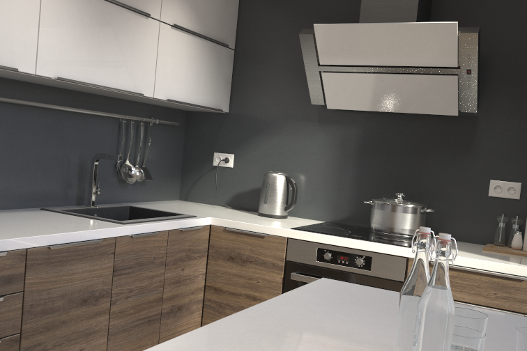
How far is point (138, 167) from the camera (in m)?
3.574
